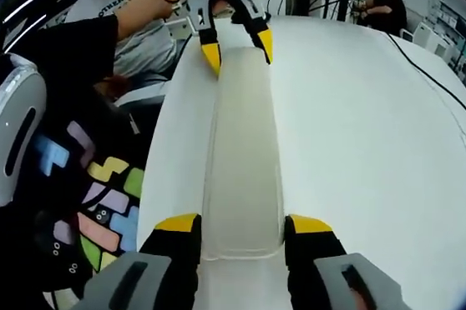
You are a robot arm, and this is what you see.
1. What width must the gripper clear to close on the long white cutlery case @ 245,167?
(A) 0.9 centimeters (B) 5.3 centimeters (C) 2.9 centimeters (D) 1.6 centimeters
B
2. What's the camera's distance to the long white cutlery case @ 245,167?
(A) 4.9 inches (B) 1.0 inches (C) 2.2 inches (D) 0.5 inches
A
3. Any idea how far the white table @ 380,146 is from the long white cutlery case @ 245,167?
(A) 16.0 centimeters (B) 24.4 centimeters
A
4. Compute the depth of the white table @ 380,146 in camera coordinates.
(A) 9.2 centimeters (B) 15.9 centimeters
B
